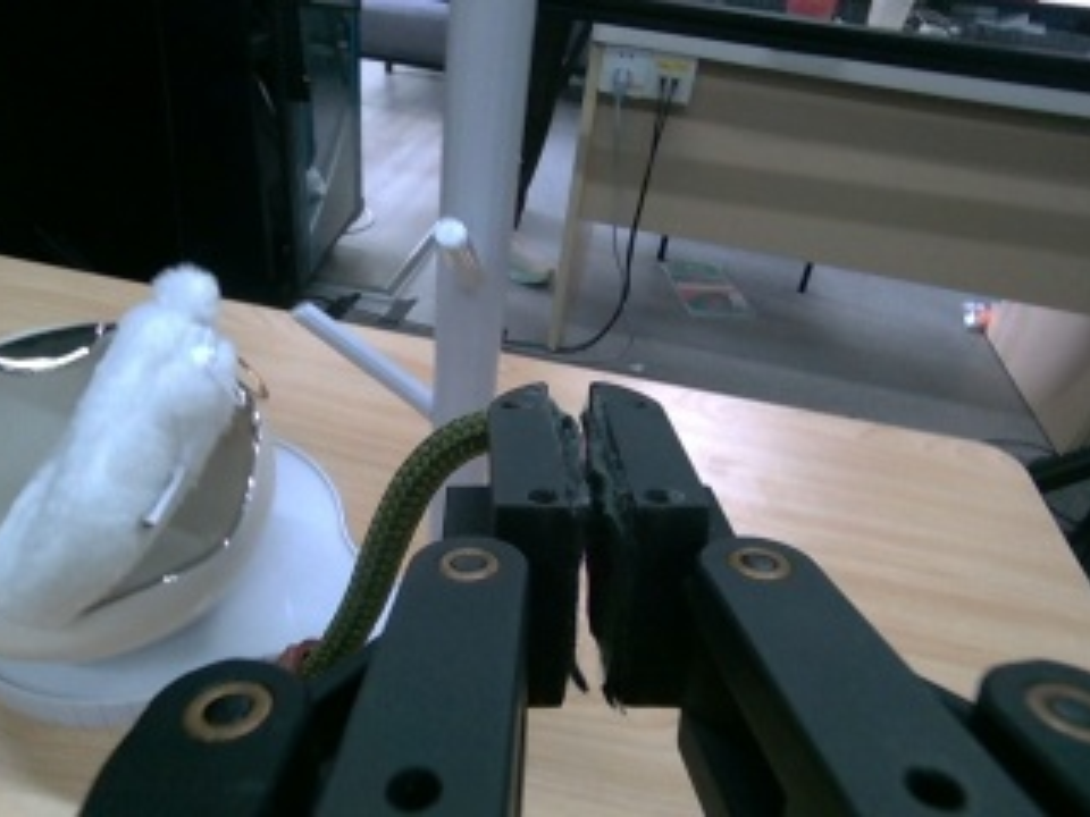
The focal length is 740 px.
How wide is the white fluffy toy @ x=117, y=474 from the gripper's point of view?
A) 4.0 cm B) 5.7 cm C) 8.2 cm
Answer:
A
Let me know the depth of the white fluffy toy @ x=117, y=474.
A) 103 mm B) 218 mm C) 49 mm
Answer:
B
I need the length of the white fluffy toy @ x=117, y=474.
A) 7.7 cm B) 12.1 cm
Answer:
B
